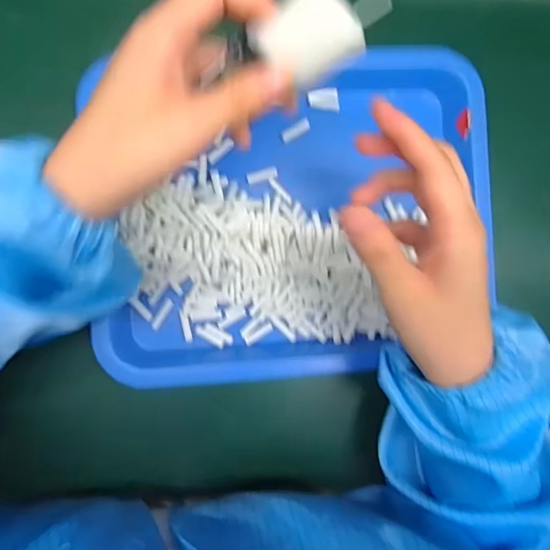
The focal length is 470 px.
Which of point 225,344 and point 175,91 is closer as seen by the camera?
point 175,91

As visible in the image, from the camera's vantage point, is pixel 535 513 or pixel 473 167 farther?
pixel 473 167

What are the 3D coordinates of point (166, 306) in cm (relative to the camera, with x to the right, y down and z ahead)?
(-7.9, 2.3, 34.2)

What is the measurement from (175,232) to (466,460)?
0.231m

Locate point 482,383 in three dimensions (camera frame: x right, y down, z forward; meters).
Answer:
(0.107, 0.056, 0.242)

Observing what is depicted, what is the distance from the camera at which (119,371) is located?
320 mm

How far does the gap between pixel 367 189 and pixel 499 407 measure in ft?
0.441

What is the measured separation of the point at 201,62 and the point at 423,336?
0.579 feet

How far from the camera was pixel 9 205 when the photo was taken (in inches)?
7.46

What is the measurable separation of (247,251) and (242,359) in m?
0.083

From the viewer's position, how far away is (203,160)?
0.342m

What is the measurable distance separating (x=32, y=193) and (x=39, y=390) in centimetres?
24.4

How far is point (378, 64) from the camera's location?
358 mm

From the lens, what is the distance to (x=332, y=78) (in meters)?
0.359

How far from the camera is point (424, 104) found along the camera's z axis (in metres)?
0.355

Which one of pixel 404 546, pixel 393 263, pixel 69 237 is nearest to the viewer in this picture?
pixel 69 237

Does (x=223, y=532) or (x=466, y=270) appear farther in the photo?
(x=223, y=532)

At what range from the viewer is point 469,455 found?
0.826ft

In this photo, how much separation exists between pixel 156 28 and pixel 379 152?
123 millimetres

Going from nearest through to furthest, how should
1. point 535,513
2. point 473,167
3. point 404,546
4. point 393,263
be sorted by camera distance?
1. point 393,263
2. point 404,546
3. point 535,513
4. point 473,167

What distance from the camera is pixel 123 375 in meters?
0.321

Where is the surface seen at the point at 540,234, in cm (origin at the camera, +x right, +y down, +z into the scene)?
(23.7, -3.7, 41.7)

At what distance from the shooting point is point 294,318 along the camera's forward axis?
34.5 centimetres
